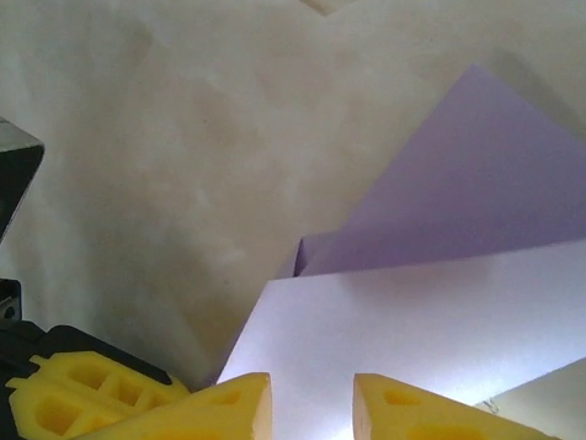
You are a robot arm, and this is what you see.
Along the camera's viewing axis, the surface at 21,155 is 12 centimeters out.
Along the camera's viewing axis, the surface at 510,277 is 11 centimeters out.
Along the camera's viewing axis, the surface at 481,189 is 11 centimeters out.
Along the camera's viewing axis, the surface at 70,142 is 19 centimeters out.
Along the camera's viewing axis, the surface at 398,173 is 12 centimeters out.
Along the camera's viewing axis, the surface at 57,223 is 19 centimeters out.
